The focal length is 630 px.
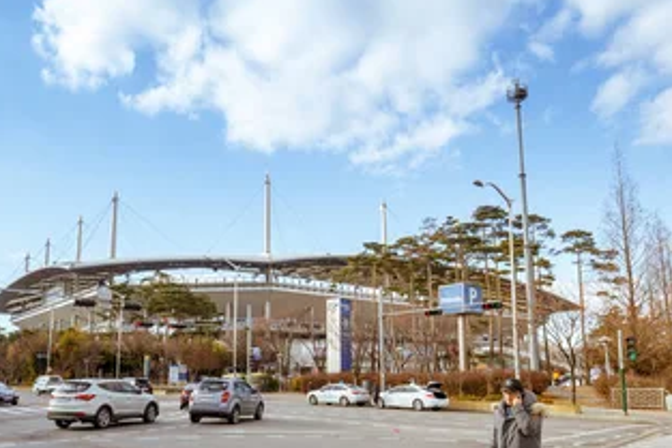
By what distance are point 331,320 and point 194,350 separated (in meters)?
20.9

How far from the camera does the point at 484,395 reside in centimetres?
4363

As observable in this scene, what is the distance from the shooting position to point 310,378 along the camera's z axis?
2206 inches

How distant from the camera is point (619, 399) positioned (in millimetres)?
38479

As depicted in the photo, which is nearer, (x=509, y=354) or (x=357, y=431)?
(x=357, y=431)

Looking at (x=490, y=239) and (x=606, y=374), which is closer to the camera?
(x=606, y=374)

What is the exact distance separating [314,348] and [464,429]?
55.5m

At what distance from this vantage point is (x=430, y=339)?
5544cm

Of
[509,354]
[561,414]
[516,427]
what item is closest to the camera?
[516,427]

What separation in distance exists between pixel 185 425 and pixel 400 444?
348 inches

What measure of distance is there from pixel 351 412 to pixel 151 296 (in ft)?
148

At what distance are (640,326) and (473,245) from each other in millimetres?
16504

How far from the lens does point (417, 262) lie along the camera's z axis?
58.5 metres

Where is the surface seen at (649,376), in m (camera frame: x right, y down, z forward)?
(19.79, 9.99, 42.77)

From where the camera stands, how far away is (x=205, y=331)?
76.9 meters

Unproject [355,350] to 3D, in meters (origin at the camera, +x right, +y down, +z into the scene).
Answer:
(1.68, 12.21, 59.98)

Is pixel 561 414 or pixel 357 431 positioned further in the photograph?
pixel 561 414

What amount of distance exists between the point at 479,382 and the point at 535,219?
1671 cm

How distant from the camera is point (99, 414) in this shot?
20429 millimetres

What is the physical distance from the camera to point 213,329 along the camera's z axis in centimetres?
7758

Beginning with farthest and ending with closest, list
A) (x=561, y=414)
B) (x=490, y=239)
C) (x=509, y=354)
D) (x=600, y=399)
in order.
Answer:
(x=509, y=354) → (x=490, y=239) → (x=600, y=399) → (x=561, y=414)

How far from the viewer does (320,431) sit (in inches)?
815

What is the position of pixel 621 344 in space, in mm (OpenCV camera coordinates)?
(13392, 5898, 31773)
